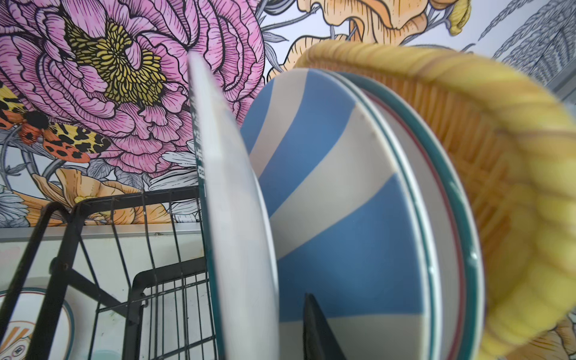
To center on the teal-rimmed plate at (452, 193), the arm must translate right.
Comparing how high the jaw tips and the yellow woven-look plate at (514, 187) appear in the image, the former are lower.
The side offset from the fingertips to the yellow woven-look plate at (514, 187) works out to 0.068 m to the right.
